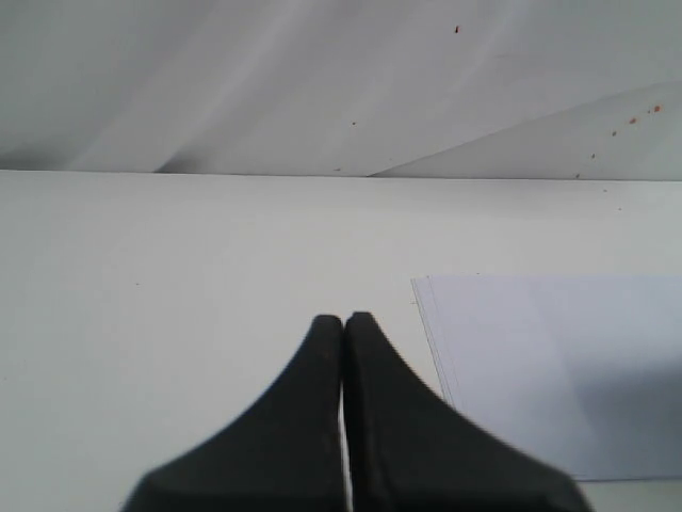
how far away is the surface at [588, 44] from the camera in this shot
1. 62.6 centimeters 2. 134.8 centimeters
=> 1.
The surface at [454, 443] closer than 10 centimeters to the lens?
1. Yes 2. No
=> 1.
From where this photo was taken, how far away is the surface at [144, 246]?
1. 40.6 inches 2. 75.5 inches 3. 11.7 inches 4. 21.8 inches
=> 4.
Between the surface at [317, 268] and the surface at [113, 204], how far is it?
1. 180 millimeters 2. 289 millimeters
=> 2.
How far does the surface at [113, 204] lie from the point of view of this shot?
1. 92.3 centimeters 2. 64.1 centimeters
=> 2.
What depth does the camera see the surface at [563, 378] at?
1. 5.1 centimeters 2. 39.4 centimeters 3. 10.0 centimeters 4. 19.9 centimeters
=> 2.
